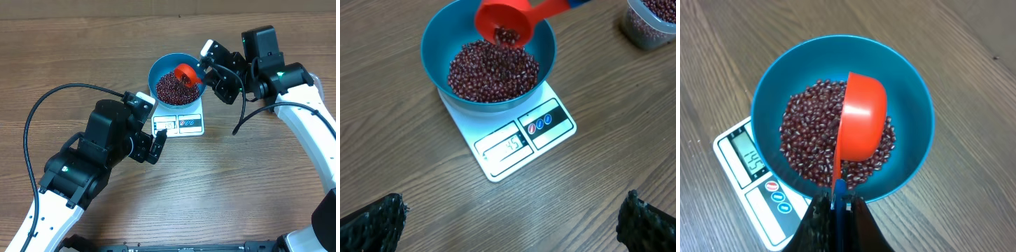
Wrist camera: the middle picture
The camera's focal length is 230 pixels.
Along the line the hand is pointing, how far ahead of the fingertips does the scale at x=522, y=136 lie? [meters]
0.218 m along the approach axis.
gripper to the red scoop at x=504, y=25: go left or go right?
I'm going with left.
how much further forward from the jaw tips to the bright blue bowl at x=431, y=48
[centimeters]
About 23.4 cm, forward only.
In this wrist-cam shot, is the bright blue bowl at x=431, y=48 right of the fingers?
No.
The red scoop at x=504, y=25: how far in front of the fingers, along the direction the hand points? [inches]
8.2 in more.
